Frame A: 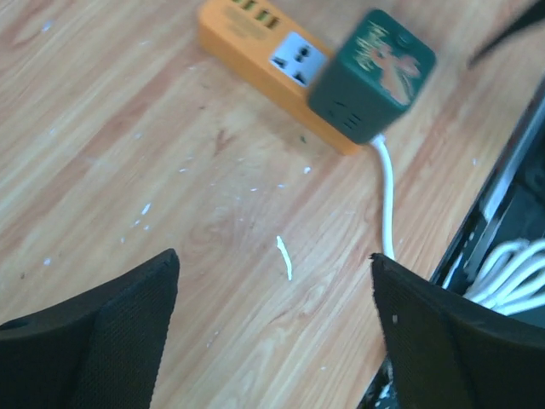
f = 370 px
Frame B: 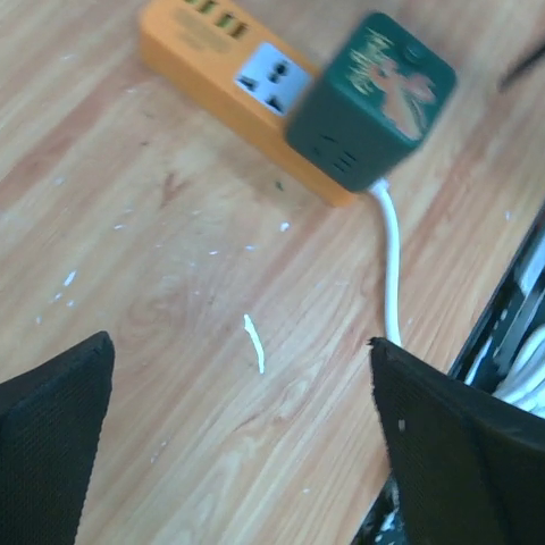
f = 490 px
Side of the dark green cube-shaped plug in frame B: right.
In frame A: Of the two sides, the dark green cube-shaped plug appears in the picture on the right.
